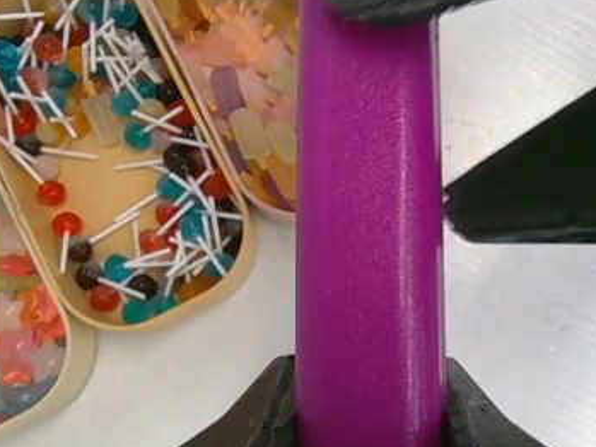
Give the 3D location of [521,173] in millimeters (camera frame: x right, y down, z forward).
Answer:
(45, -10, 148)

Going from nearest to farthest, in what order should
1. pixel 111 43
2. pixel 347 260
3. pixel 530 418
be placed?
1. pixel 347 260
2. pixel 530 418
3. pixel 111 43

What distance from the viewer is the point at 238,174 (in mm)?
375

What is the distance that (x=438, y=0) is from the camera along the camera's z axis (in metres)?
0.10

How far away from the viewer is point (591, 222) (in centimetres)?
13.3

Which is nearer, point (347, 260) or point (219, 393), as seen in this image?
point (347, 260)

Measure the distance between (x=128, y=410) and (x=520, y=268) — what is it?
0.23m

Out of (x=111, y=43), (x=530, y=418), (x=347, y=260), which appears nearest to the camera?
(x=347, y=260)

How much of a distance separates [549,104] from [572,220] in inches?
11.77

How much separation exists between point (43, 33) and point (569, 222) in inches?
13.96

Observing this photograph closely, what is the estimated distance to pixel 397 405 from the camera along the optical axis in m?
0.10

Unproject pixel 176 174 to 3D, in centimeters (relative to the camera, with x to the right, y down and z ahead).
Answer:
(-6.2, -2.5, 40.1)

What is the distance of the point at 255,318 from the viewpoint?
1.331ft

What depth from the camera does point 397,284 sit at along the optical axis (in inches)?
4.23

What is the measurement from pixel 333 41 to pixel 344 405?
0.06 m

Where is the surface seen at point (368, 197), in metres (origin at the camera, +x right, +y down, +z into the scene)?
(0.011, -0.004, 0.110)

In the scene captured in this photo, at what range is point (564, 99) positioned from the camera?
412mm

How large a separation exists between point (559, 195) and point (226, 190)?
0.27 m

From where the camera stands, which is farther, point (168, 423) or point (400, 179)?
point (168, 423)

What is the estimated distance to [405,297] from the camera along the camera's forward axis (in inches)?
4.21

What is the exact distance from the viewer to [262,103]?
42.1 cm

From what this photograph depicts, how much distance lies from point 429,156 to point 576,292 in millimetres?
312
